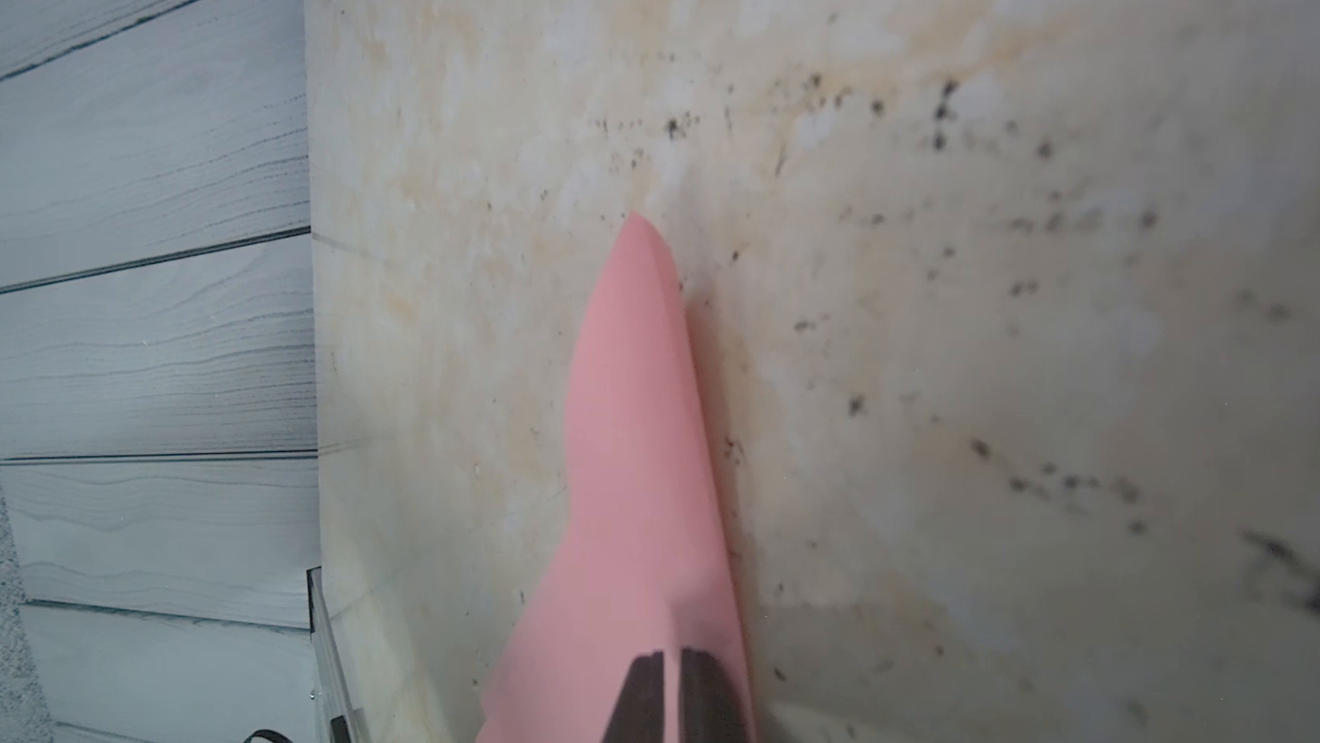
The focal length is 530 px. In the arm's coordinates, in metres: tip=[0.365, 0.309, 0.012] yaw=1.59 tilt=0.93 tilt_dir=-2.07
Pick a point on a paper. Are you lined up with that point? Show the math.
Paper: pixel (633, 432)
Spot straight below the gripper: (700, 656)
Error right in the picture ≈ -0.011 m
Error up in the picture ≈ 0.037 m
Picture right, in the arm's axes = (cos(yaw), sin(yaw)) = (cos(1.59), sin(1.59)) = (-0.019, 1.000)
Picture up, in the arm's axes = (-sin(yaw), cos(yaw)) = (-1.000, -0.019)
Move = error right × picture right + error up × picture up = -0.011 × (-0.019, 1.000) + 0.037 × (-1.000, -0.019) = (-0.037, -0.012) m
Goal = tip + move = (0.365, 0.309) + (-0.037, -0.012) = (0.328, 0.297) m
Distance to move = √((-0.037)² + (-0.012)²) = 0.039 m
Lined up (within 0.02 m)? 0.039 ≥ 0.02, so no
